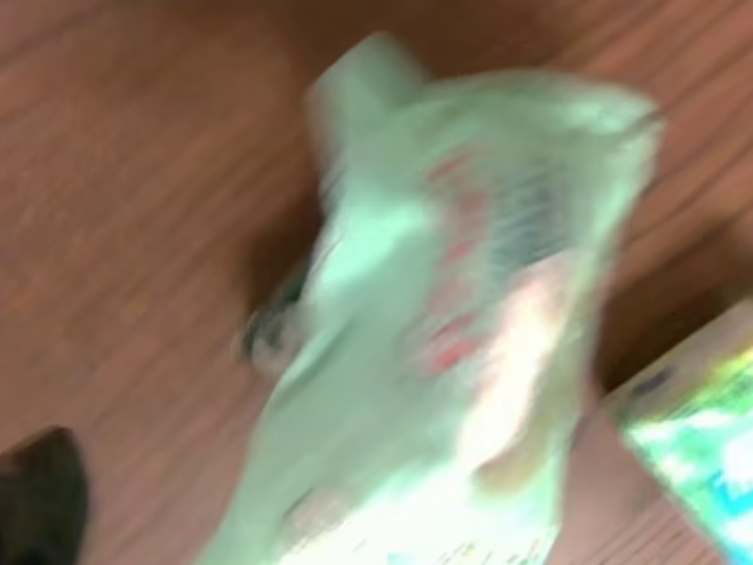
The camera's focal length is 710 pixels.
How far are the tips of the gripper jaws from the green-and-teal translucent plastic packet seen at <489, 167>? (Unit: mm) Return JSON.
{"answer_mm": 69}
